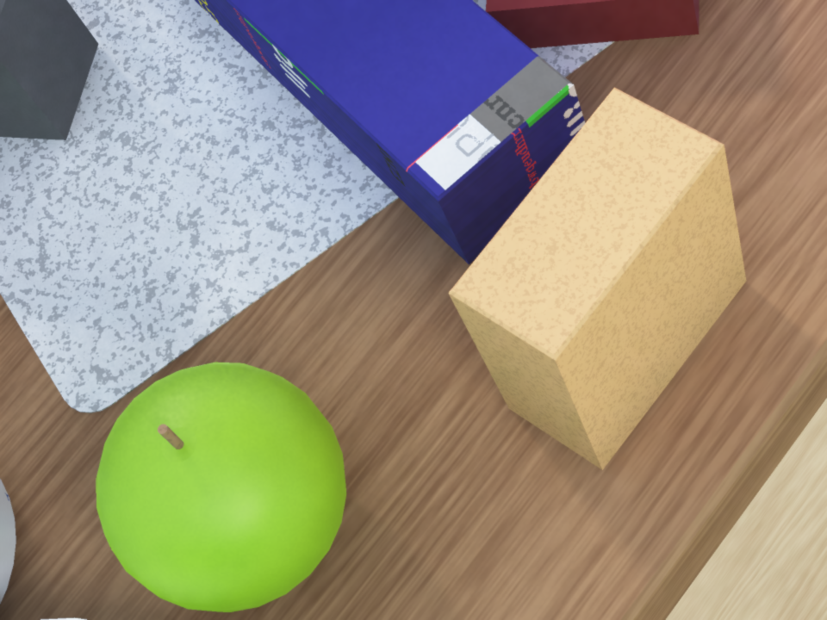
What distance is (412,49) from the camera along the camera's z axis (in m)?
0.44

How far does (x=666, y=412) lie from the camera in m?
0.42

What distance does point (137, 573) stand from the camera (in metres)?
0.39

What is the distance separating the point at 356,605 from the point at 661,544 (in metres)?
0.08

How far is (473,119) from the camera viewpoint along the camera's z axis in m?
0.43

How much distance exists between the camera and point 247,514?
0.38 meters

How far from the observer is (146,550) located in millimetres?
385

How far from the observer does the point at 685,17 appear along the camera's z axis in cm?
45.9

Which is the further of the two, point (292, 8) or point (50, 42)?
point (50, 42)

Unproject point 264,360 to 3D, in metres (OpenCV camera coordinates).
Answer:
(-0.042, 0.014, 0.456)

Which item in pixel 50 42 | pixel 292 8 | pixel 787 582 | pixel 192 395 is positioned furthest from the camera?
pixel 787 582

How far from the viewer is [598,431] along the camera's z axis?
0.40 m

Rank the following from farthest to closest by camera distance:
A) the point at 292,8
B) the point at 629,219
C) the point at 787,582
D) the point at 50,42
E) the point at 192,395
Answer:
1. the point at 787,582
2. the point at 50,42
3. the point at 292,8
4. the point at 192,395
5. the point at 629,219

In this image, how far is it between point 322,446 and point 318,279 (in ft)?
0.26

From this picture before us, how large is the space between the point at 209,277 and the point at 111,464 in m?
0.09

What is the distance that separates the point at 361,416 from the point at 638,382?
0.08 metres

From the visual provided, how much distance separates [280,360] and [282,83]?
0.304 feet

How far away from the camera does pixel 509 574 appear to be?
1.344 feet

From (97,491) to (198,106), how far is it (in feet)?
0.49

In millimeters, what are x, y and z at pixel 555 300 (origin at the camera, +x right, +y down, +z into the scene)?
(32, -2, 361)

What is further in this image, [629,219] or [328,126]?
[328,126]

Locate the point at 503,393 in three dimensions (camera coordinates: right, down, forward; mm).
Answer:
(23, 22, 419)
